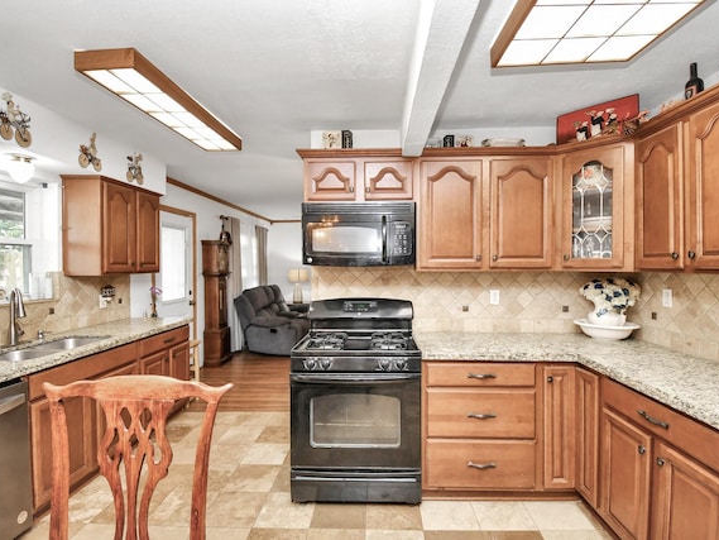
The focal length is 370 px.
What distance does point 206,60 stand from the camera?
1927 millimetres

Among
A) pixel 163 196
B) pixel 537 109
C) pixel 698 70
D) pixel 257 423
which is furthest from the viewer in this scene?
pixel 163 196

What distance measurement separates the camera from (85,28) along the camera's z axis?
1700 mm

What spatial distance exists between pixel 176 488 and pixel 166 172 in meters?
3.13

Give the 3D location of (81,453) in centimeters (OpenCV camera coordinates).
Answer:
(-170, 113, 233)

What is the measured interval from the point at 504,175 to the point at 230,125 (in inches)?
79.9

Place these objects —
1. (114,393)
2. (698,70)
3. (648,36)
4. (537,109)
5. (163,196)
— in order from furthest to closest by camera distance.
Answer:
(163,196)
(537,109)
(698,70)
(648,36)
(114,393)

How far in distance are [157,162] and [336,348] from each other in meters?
2.84

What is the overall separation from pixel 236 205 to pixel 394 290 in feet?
15.3

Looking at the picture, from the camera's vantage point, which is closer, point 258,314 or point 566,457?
point 566,457

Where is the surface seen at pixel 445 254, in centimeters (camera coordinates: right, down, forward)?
(59, -10, 250)

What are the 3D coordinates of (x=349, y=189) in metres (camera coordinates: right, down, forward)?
(-0.07, -0.56, 2.56)

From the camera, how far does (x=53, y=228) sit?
2906 millimetres

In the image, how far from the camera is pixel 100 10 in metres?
1.58

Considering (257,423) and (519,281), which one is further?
(257,423)

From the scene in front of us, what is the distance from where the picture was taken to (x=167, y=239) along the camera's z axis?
185 inches

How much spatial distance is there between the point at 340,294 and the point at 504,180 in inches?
55.9

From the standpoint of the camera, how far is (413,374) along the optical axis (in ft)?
6.88

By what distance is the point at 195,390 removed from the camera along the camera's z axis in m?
1.05

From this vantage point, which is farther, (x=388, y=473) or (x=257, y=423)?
(x=257, y=423)

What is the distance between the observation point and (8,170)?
98.1 inches

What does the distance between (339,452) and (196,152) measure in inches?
114

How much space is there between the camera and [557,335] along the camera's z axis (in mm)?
2583
